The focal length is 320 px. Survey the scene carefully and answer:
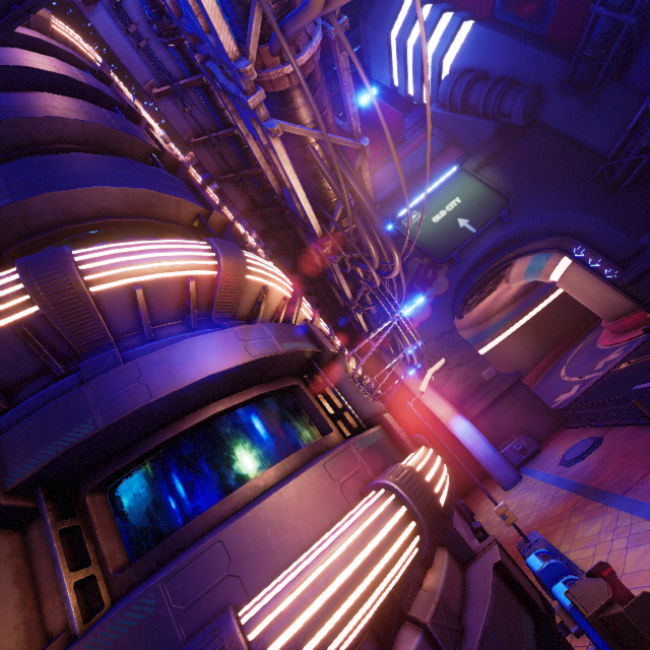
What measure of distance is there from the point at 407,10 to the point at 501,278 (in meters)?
28.4

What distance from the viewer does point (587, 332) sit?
5600cm

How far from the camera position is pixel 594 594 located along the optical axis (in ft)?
14.3

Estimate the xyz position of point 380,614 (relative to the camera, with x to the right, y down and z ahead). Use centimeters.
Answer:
(56, 295, 331)

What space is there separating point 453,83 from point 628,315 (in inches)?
997

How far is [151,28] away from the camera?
7.21 metres

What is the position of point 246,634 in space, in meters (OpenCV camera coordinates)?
(-0.59, 2.33, 2.45)

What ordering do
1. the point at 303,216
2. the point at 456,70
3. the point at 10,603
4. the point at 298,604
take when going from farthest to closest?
the point at 456,70, the point at 303,216, the point at 10,603, the point at 298,604

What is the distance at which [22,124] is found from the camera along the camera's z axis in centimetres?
711

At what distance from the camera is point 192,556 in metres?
3.12

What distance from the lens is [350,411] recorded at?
5430 mm

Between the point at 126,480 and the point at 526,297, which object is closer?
the point at 126,480

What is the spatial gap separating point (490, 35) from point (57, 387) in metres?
39.6

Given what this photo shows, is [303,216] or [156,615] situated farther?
[303,216]

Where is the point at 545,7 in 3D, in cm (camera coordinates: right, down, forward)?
(1681, -2415, 2473)

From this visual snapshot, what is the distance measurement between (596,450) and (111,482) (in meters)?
17.2

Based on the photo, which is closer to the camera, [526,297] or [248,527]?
[248,527]

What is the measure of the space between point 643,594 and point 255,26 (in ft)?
30.1

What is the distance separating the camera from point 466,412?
70.6ft

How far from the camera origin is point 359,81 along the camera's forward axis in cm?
4256

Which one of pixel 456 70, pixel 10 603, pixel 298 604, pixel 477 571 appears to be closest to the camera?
pixel 298 604

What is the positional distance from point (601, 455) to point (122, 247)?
17223mm

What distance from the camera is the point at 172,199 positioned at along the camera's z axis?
7.20 meters
